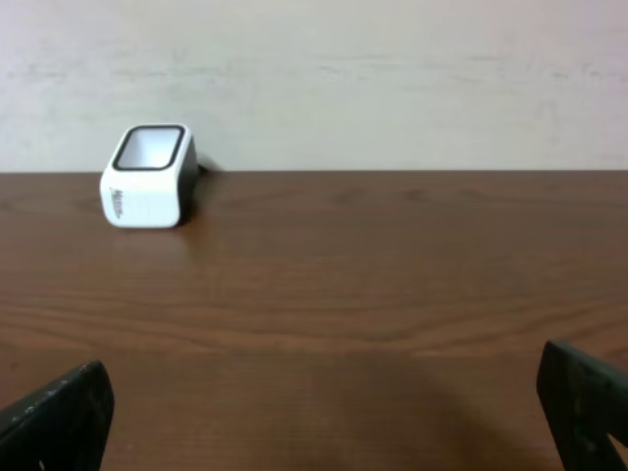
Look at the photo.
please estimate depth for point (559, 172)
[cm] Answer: 58.3 centimeters
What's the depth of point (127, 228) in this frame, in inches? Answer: 19.1 inches
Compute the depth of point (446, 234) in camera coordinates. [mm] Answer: 458 millimeters
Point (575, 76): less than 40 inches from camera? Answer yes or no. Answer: Yes
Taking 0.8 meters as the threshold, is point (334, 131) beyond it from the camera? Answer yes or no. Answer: No
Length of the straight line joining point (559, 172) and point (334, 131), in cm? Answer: 31.7 centimeters
